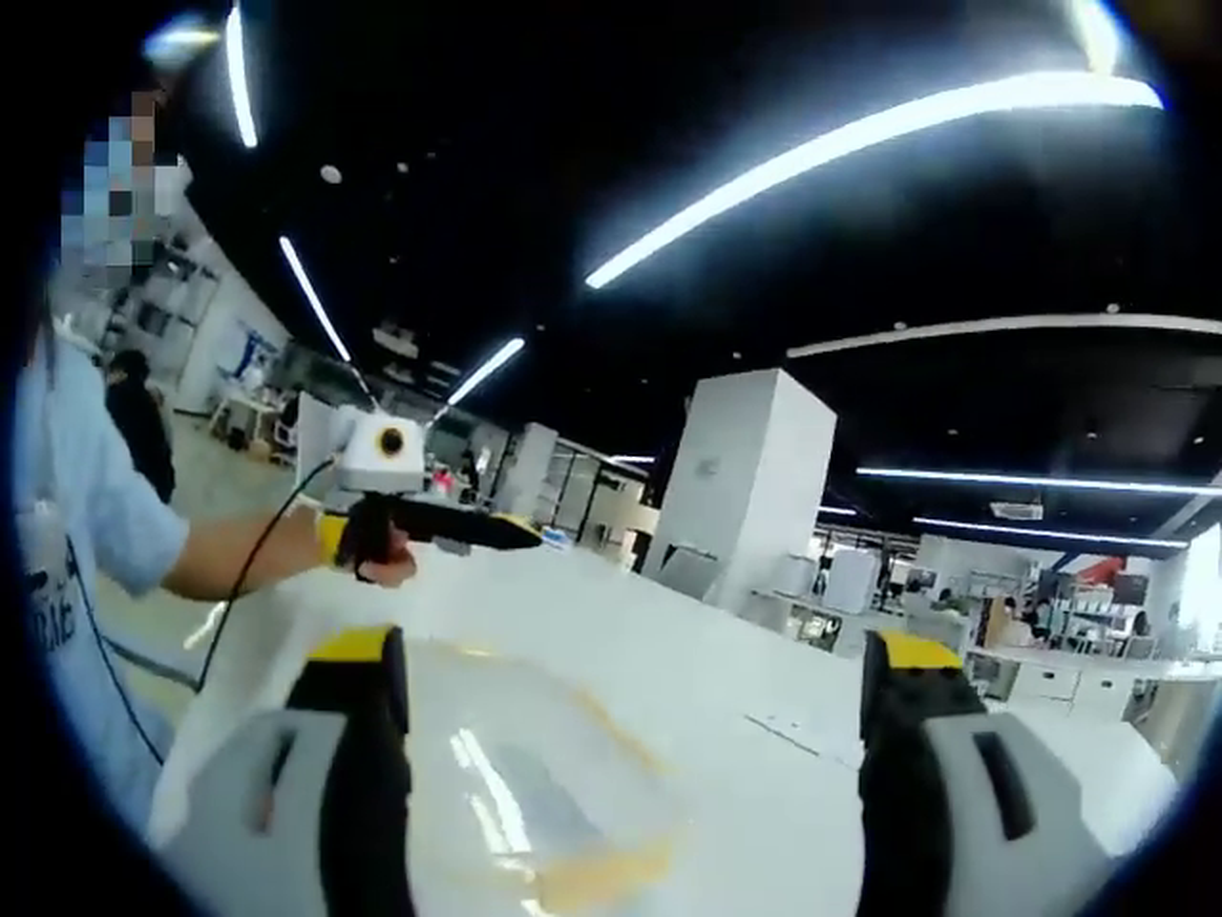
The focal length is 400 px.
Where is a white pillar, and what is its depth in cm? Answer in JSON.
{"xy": [745, 491], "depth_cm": 303.6}
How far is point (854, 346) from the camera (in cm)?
270.4
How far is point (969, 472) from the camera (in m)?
3.529
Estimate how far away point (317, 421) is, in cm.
115.4
